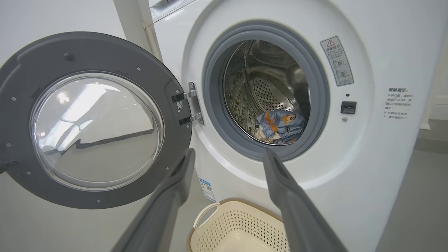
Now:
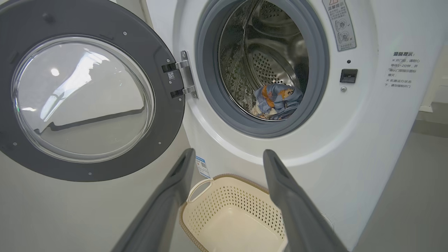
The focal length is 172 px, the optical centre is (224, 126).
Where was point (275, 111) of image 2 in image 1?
[278, 135]
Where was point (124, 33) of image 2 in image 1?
[138, 68]
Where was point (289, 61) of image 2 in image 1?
[289, 87]
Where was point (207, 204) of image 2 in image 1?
[214, 230]
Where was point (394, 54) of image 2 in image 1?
[389, 90]
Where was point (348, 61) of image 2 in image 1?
[347, 95]
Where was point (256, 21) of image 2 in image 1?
[256, 52]
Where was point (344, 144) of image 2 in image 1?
[349, 169]
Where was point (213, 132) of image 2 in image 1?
[219, 156]
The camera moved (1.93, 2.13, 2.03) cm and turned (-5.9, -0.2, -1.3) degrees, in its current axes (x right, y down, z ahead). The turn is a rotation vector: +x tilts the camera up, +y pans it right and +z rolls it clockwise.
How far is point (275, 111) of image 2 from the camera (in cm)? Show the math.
Same point in image 1: (278, 135)
Lens distortion: small
Without the rotation = (278, 135) rotated by (5.9, 0.2, 1.3) degrees = (279, 119)
Parallax in y = 119 − 111 = 8 px, too small to triangulate
Estimated depth ≈ 49.2 cm
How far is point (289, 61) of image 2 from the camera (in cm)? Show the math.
Same point in image 1: (289, 87)
Lens distortion: small
Without the rotation = (289, 87) rotated by (5.9, 0.2, 1.3) degrees = (293, 69)
Parallax in y = 69 − 61 = 8 px, too small to triangulate
Estimated depth ≈ 59.2 cm
